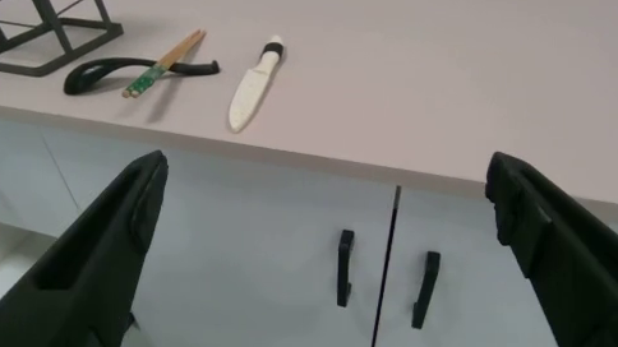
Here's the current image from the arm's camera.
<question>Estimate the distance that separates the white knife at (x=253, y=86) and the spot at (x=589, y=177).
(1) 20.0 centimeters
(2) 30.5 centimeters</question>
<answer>2</answer>
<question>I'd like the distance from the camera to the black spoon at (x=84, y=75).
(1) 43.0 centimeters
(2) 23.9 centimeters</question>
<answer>1</answer>
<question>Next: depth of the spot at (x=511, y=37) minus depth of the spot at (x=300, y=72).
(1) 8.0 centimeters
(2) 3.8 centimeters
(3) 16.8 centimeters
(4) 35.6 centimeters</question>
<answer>1</answer>
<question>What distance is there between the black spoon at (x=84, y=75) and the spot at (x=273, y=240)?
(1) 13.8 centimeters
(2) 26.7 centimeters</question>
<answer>2</answer>
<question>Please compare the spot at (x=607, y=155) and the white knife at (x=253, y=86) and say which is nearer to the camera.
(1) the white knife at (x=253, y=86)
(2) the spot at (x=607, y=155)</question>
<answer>2</answer>
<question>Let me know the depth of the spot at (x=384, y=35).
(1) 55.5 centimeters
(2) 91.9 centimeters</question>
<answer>1</answer>
